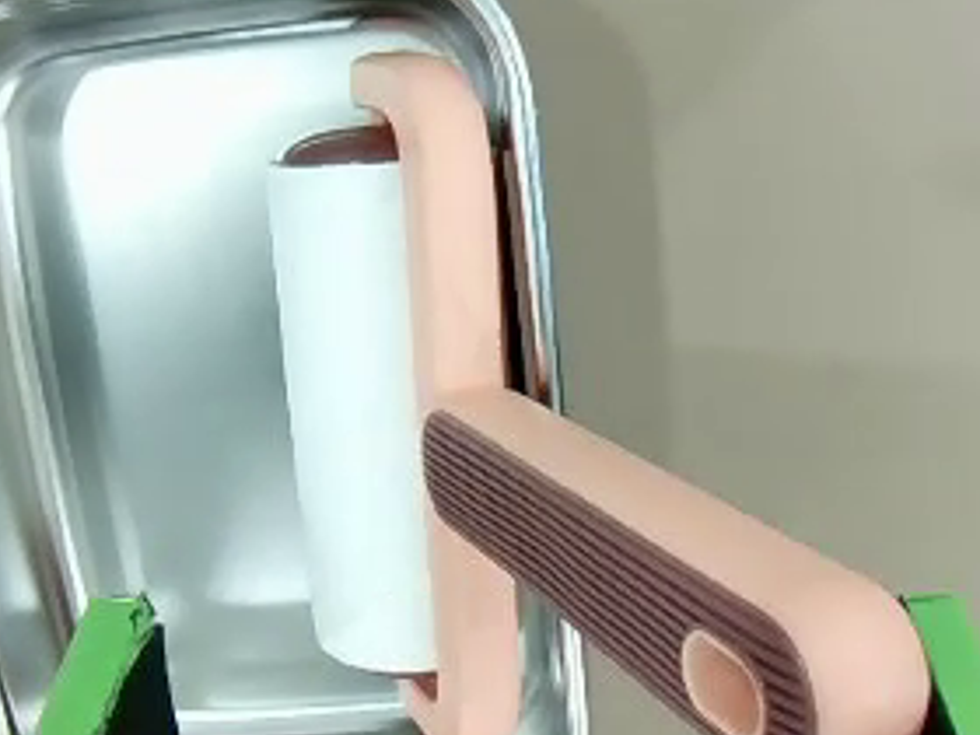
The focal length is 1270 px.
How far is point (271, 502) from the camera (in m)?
0.282
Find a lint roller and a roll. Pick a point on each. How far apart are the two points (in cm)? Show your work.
Lint roller: at (761, 638), depth ≈ 12.5 cm
Roll: at (330, 194), depth ≈ 22.4 cm
Difference in the image plane ≈ 8.2 cm
Depth difference = 22.4 − 12.5 = 9.9 cm
Total distance = √(difference in the image plane² + depth difference²) = √(8.2² + 9.9²) = 12.9 cm
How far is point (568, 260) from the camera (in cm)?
27.4
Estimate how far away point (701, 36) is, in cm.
26.5
